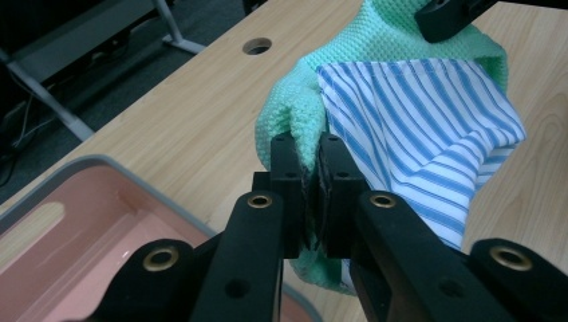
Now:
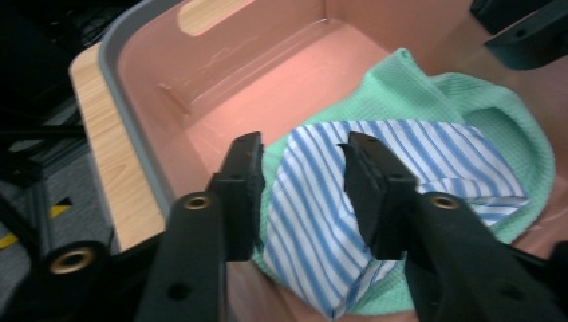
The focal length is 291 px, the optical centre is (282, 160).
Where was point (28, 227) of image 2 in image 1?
out of view
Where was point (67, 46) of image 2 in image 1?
out of view
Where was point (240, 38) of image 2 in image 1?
[45, 261]
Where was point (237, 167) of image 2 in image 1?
on the gripper
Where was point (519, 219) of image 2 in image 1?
out of view
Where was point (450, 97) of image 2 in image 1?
hidden
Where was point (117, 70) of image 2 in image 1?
out of view
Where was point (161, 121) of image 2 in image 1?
out of view
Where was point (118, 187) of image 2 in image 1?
out of view
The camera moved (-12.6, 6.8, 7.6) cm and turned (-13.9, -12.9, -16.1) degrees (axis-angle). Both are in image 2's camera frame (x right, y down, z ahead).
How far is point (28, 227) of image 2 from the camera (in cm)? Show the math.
Match in image 1: out of view, so can't triangulate
Depth: about 99.1 cm
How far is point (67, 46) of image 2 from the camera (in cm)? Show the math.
Match in image 1: out of view, so can't triangulate
Depth: about 130.0 cm
